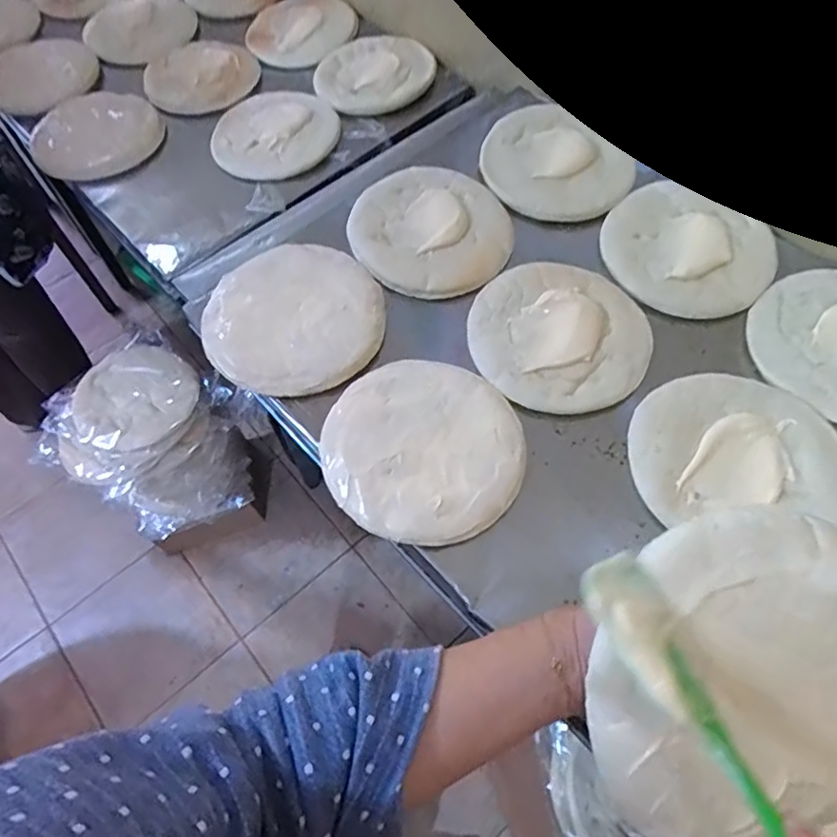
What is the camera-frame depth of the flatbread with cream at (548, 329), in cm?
67.2
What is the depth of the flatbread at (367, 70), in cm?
101.1
